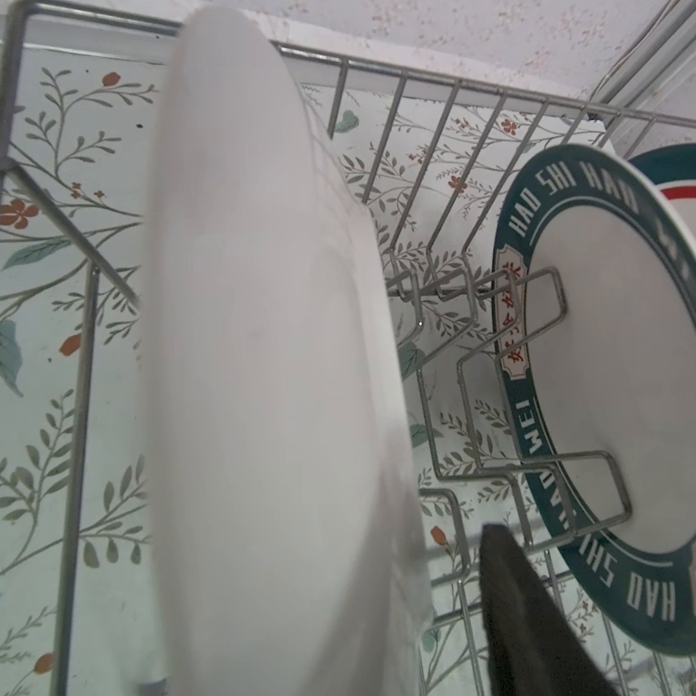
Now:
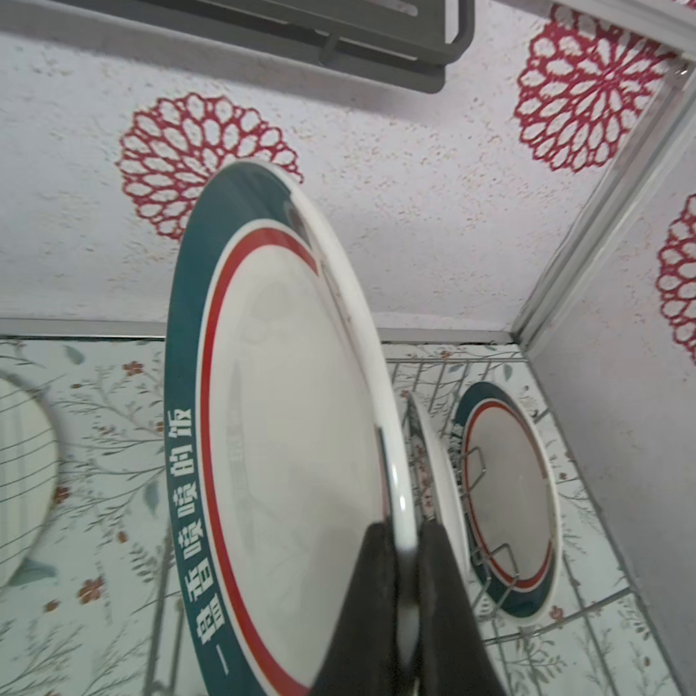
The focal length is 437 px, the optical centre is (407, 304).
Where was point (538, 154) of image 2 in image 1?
out of view
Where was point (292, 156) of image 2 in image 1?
out of view
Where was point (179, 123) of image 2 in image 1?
out of view
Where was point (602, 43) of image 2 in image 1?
out of view
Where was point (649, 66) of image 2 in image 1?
out of view
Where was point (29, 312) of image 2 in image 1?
out of view
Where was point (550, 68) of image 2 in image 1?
out of view
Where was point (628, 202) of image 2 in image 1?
out of view
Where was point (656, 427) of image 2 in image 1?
out of view
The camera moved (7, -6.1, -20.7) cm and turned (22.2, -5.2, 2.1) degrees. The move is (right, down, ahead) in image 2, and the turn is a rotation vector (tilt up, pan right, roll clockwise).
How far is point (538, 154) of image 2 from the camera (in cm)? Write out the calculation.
In image 1: out of view, so can't triangulate
Depth: about 50.6 cm
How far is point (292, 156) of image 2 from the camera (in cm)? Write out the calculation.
In image 1: out of view, so can't triangulate
Depth: about 44.5 cm
